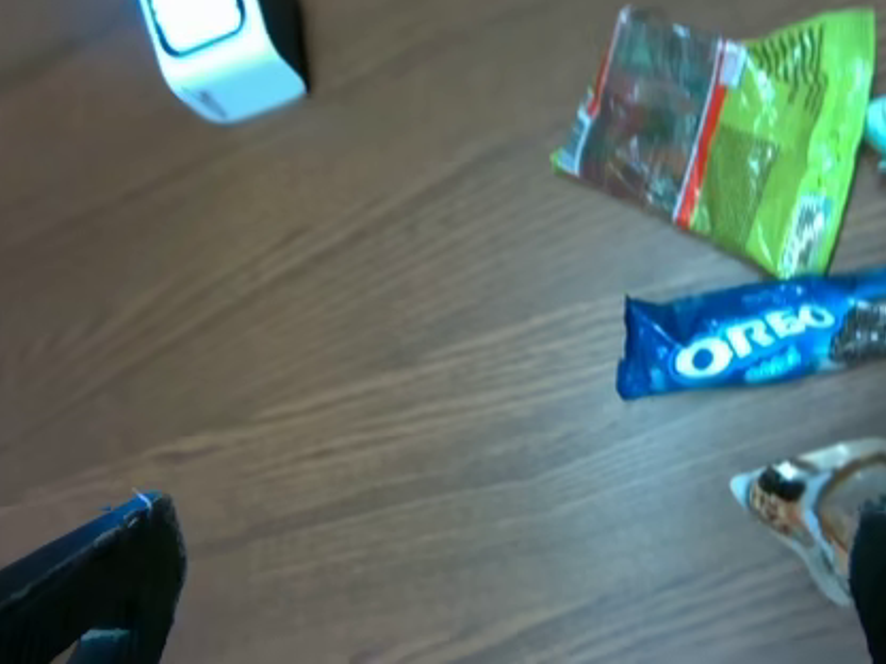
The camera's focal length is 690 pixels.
the blue packet near (763,333) depth (from camera): 0.352 meters
side shift to align with the blue packet near (763,333): right: 0.126 meters
